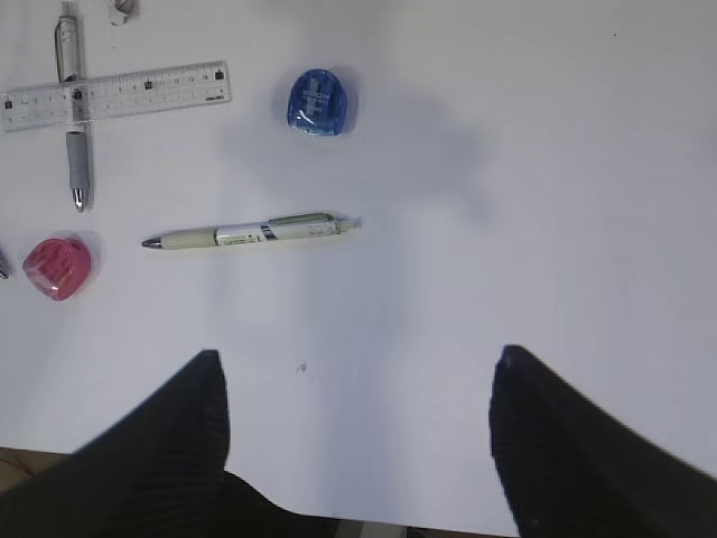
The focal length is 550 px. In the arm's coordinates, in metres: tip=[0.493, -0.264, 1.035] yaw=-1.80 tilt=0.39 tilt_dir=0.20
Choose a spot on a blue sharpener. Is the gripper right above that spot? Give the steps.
Blue sharpener: at (316, 101)
Where the gripper would land: (409, 258)
Error right in the image ≈ -0.060 m
Error up in the image ≈ 0.102 m
Image right, in the arm's axes = (cos(yaw), sin(yaw)) = (cos(-1.80), sin(-1.80)) = (-0.227, -0.974)
Image up, in the arm's axes = (-sin(yaw), cos(yaw)) = (0.974, -0.227)
Move = error right * image right + error up * image up = -0.060 * (-0.227, -0.974) + 0.102 * (0.974, -0.227) = (0.113, 0.035) m
Goal = tip + move = (0.493, -0.264) + (0.113, 0.035) = (0.606, -0.229) m
Distance to move = sqrt(0.113^2 + 0.035^2) = 0.118 m
Lined up (within 0.02 m)? 0.118 >= 0.02, so no
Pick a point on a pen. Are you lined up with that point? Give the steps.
Pen: at (252, 234)
Where the gripper would land: (409, 258)
Error right in the image ≈ -0.104 m
Error up in the image ≈ 0.016 m
Image right, in the arm's axes = (cos(yaw), sin(yaw)) = (cos(-1.80), sin(-1.80)) = (-0.227, -0.974)
Image up, in the arm's axes = (-sin(yaw), cos(yaw)) = (0.974, -0.227)
Move = error right * image right + error up * image up = -0.104 * (-0.227, -0.974) + 0.016 * (0.974, -0.227) = (0.039, 0.098) m
Goal = tip + move = (0.493, -0.264) + (0.039, 0.098) = (0.532, -0.166) m
Distance to move = sqrt(0.039^2 + 0.098^2) = 0.105 m
Lined up (within 0.02 m)? 0.105 >= 0.02, so no
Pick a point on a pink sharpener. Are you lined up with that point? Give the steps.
Pink sharpener: at (56, 266)
Where the gripper would land: (409, 258)
Error right in the image ≈ -0.240 m
Error up in the image ≈ -0.007 m
Image right, in the arm's axes = (cos(yaw), sin(yaw)) = (cos(-1.80), sin(-1.80)) = (-0.227, -0.974)
Image up, in the arm's axes = (-sin(yaw), cos(yaw)) = (0.974, -0.227)
Move = error right * image right + error up * image up = -0.240 * (-0.227, -0.974) + (-0.007) * (0.974, -0.227) = (0.048, 0.235) m
Goal = tip + move = (0.493, -0.264) + (0.048, 0.235) = (0.541, -0.029) m
Distance to move = sqrt(0.048^2 + 0.235^2) = 0.240 m
Lined up (within 0.02 m)? 0.240 >= 0.02, so no
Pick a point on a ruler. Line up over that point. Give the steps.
Ruler: at (118, 94)
Where the gripper would land: (409, 258)
Error right in the image ≈ -0.207 m
Error up in the image ≈ 0.113 m
Image right, in the arm's axes = (cos(yaw), sin(yaw)) = (cos(-1.80), sin(-1.80)) = (-0.227, -0.974)
Image up, in the arm's axes = (-sin(yaw), cos(yaw)) = (0.974, -0.227)
Move = error right * image right + error up * image up = -0.207 * (-0.227, -0.974) + 0.113 * (0.974, -0.227) = (0.157, 0.176) m
Goal = tip + move = (0.493, -0.264) + (0.157, 0.176) = (0.650, -0.088) m
Distance to move = sqrt(0.157^2 + 0.176^2) = 0.236 m
Already lined up (within 0.02 m)? 0.236 >= 0.02, so no
